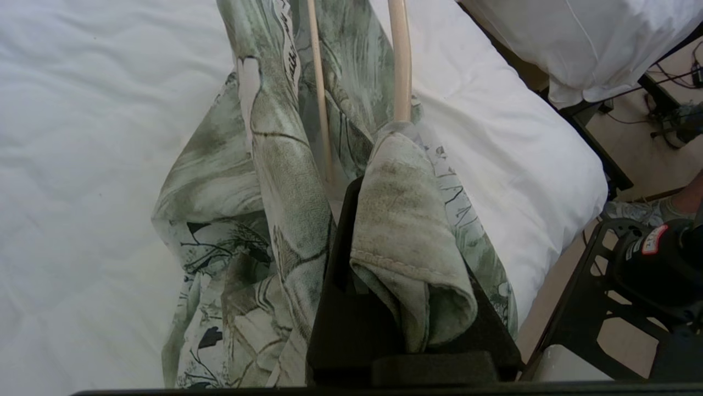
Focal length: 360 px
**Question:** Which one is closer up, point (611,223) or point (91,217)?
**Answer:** point (91,217)

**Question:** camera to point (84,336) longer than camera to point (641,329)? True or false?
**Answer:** false

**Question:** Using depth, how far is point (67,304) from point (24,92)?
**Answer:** about 19.6 cm

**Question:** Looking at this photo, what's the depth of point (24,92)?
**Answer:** about 31.8 cm

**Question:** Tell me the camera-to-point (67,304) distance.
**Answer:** about 27.8 cm

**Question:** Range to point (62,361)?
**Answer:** about 26.7 cm

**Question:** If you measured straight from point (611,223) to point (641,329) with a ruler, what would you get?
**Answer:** about 14.4 cm

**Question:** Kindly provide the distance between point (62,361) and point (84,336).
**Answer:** about 2.0 cm

